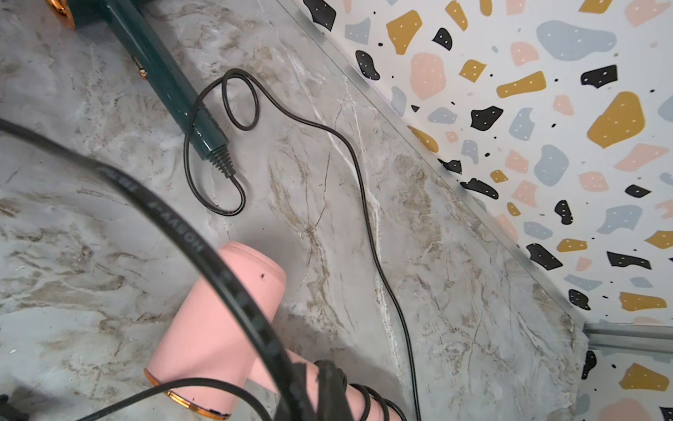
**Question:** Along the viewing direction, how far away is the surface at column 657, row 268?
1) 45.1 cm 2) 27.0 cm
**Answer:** 1)

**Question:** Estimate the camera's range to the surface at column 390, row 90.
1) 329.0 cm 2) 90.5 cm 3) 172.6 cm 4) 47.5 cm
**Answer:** 4)

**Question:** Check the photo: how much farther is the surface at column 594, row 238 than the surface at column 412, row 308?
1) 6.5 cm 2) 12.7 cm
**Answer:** 1)

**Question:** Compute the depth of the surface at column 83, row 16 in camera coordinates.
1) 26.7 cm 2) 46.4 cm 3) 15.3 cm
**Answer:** 1)

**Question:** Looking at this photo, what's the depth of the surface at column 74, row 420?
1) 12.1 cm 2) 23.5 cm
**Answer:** 2)

